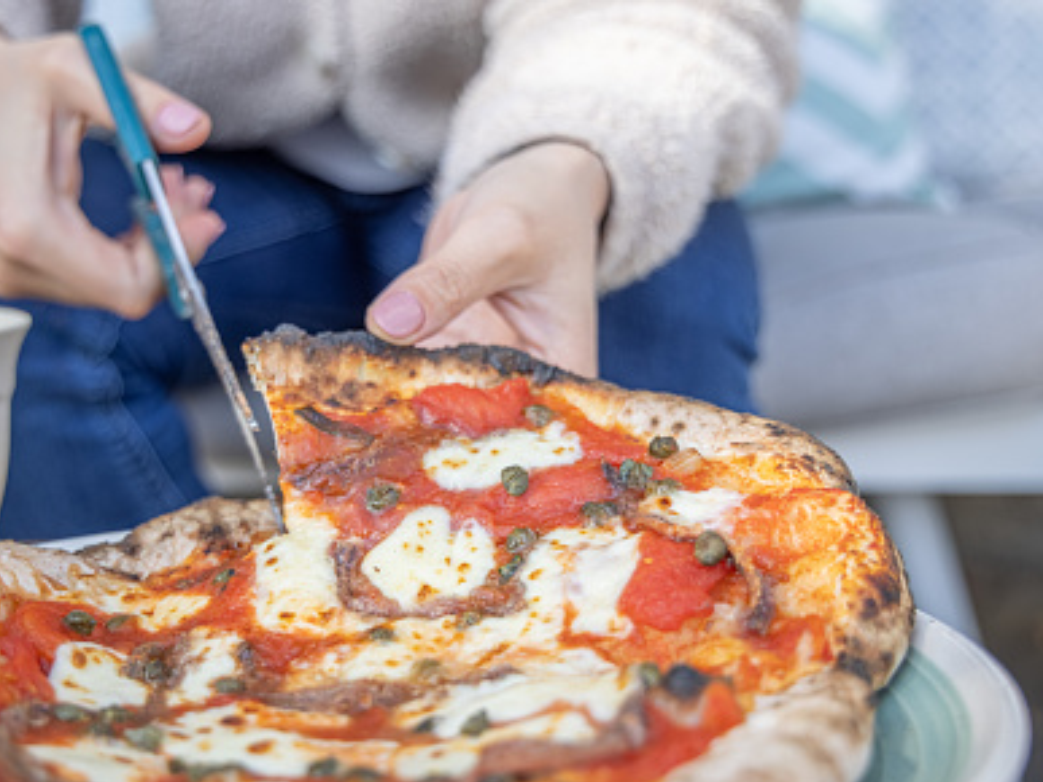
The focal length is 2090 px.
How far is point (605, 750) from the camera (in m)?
0.471
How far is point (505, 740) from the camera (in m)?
0.475
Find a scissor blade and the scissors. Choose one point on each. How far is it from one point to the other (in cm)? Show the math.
Scissor blade: at (206, 327), depth: about 65.0 cm
Scissors: at (171, 241), depth: about 66.9 cm
Gap across the image: about 3.2 cm
Depth gap = 66.9 - 65.0 = 1.9 cm
Distance = sqrt(gap across the image^2 + depth gap^2) = sqrt(3.2^2 + 1.9^2) = 3.7 cm
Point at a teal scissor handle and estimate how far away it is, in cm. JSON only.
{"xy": [138, 160], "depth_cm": 68.1}
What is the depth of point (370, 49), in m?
0.878
